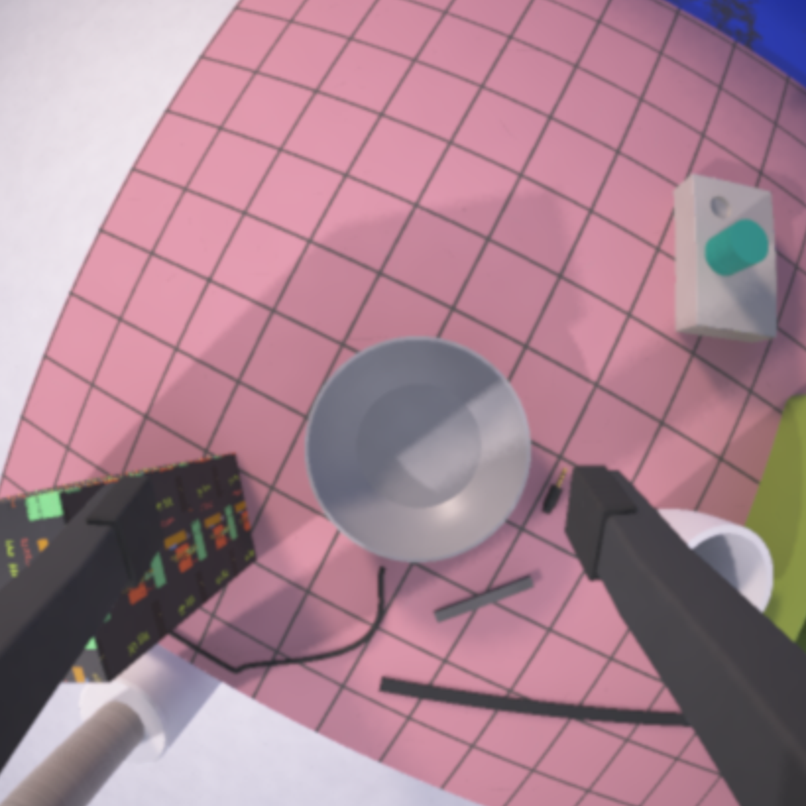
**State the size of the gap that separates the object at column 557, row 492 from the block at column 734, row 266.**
0.131 meters

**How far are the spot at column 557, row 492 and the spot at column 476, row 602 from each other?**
0.097 meters

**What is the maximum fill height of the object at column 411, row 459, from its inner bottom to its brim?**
0.041 meters

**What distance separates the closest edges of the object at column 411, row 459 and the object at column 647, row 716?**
0.112 meters

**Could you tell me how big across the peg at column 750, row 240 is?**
0.030 meters

